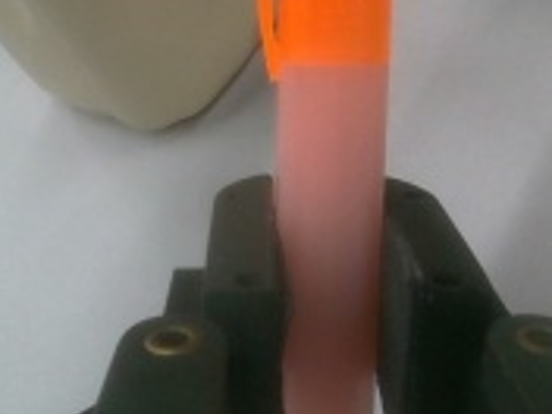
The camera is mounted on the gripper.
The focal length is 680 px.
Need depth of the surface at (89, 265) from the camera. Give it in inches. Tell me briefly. Approximately 7.6 inches.
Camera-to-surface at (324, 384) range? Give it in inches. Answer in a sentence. It's 3.5 inches away.
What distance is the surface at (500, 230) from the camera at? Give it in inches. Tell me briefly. 6.3 inches from the camera.
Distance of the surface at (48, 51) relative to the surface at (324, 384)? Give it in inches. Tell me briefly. About 5.6 inches.
